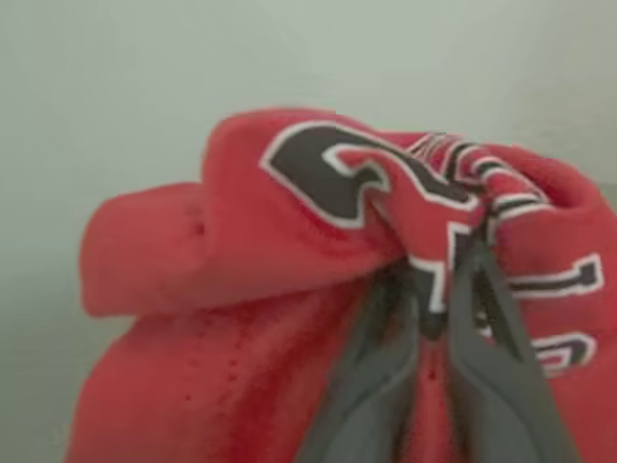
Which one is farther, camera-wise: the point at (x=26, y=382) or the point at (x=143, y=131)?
the point at (x=143, y=131)

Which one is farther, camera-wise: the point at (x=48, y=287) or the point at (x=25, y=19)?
the point at (x=48, y=287)

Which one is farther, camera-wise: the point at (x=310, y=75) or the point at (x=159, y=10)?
the point at (x=310, y=75)

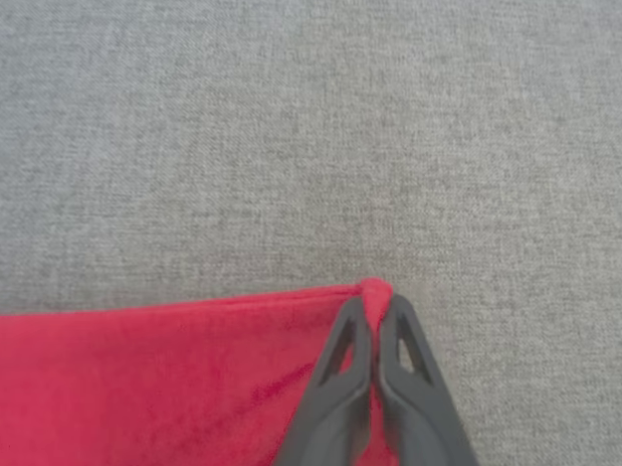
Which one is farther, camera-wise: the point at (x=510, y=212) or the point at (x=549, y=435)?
the point at (x=510, y=212)

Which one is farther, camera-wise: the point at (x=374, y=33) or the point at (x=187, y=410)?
the point at (x=374, y=33)

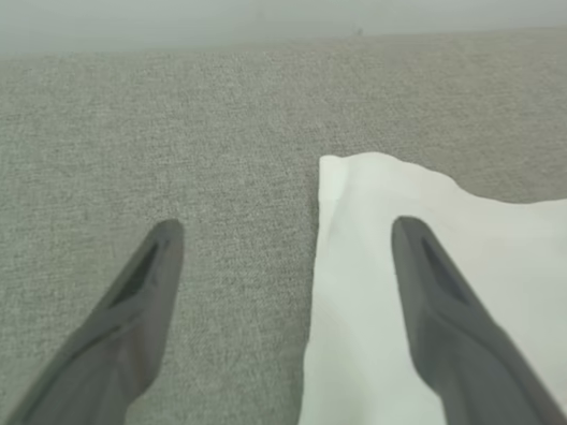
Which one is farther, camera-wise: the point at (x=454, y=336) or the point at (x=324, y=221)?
the point at (x=324, y=221)

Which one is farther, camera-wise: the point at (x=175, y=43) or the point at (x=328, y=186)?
the point at (x=175, y=43)

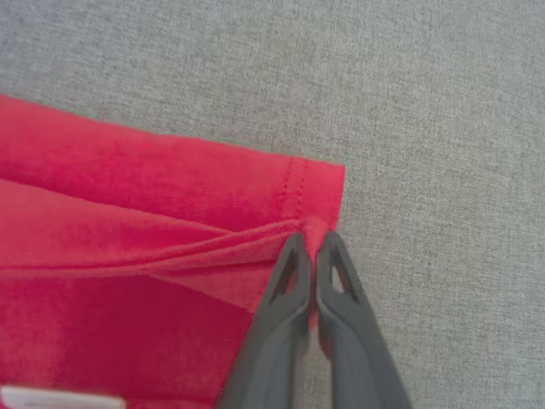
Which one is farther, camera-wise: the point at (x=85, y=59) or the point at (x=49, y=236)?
the point at (x=85, y=59)

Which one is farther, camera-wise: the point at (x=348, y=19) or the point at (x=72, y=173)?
the point at (x=348, y=19)

